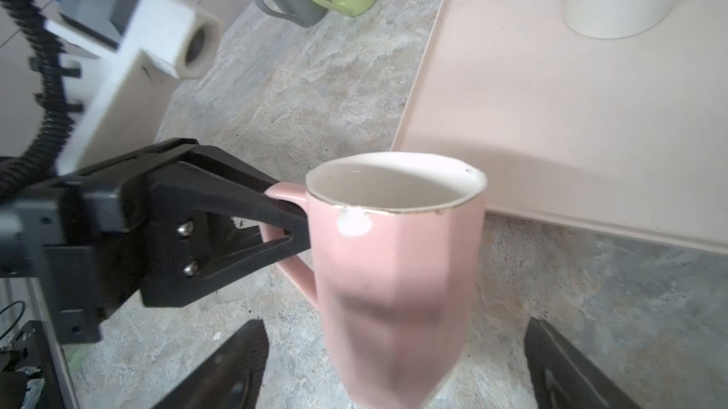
Suppose a radar at the camera lens pinged once. Would the echo off the pink mug at x=398, y=212 arrive before the echo off the handle at x=290, y=192?
[A] yes
[B] no
[A] yes

In a depth visualization where nearer surfaces are drawn brighter, which would appear darker, the handle at x=290, y=192 or the pink mug at x=398, y=212?
[A] the handle
[B] the pink mug
[A] the handle

Ignoring the half of the frame that the part of the beige tray at x=652, y=135 is missing from, which half remains to look at, left or right?
[A] right
[B] left
[A] right

If the right side of the image is trimmed away right up to the gripper, is the handle at x=290, y=192 removed?
[A] yes
[B] no
[B] no

